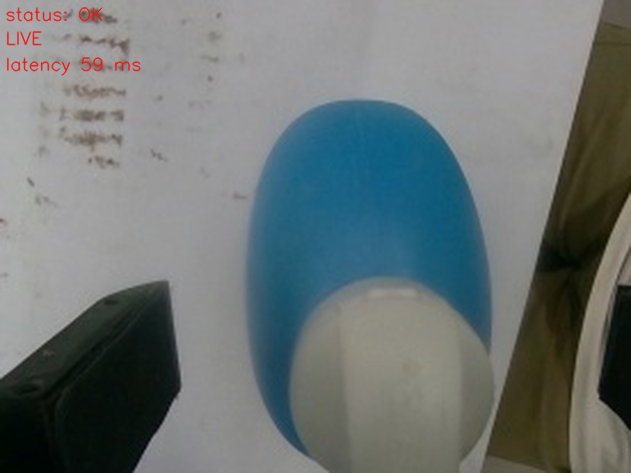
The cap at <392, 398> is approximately 3.3 centimeters in width.
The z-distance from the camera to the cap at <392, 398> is 7.2 centimeters.
